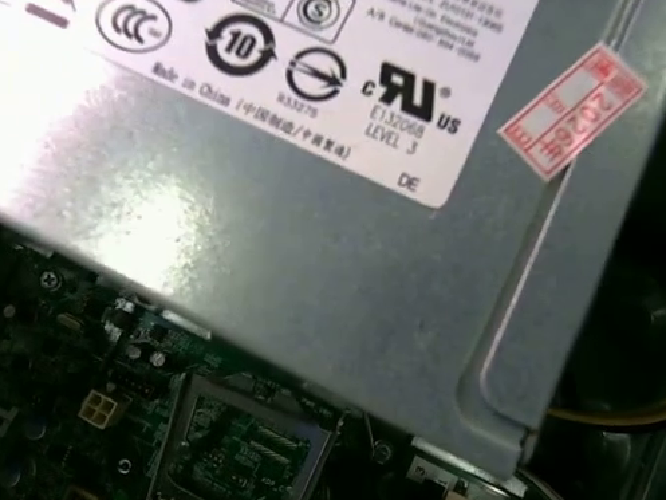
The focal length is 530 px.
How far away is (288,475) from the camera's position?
0.178m

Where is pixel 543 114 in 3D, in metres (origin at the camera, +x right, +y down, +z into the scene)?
(0.021, -0.013, 0.053)

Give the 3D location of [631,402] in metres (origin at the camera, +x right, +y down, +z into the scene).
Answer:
(0.112, 0.057, 0.197)

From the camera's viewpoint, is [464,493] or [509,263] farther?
[464,493]

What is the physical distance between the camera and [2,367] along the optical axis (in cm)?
18.1

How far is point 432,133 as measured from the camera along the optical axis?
2.06 inches

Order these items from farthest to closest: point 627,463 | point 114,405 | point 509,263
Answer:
point 627,463
point 114,405
point 509,263

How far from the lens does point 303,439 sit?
7.11 inches

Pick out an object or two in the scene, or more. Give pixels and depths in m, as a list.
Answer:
- grey power supply (294, 200): 0.050 m

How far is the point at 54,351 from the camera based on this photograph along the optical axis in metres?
0.183

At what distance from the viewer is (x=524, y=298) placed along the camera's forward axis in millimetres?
49

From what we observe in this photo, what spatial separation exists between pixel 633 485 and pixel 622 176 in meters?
0.184

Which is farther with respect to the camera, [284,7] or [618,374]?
[618,374]

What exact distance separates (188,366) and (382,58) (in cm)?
15.5

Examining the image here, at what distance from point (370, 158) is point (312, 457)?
15.1 centimetres

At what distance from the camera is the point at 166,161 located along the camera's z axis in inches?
2.00

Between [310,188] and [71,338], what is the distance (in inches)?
6.55

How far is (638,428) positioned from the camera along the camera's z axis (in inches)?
5.27
